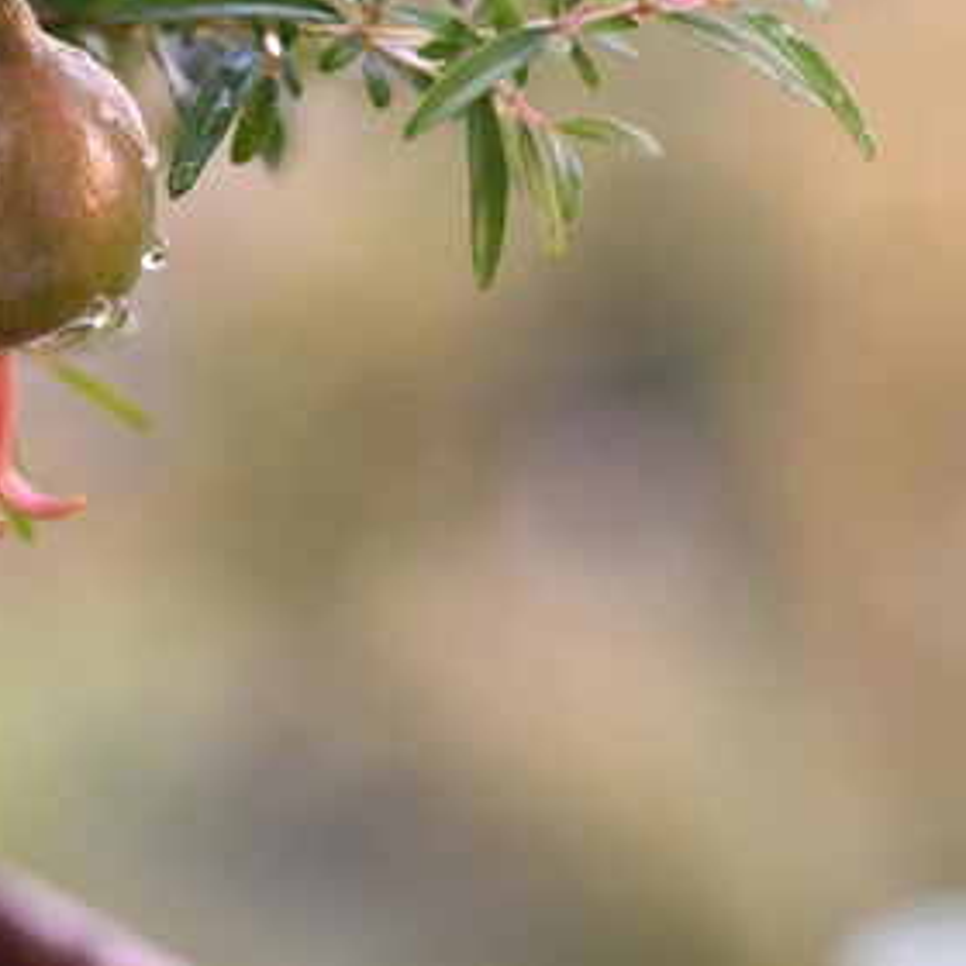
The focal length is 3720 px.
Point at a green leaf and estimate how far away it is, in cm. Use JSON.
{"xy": [222, 5], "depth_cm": 42.0}
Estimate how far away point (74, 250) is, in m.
0.38
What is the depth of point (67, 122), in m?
0.38
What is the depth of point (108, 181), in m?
0.39
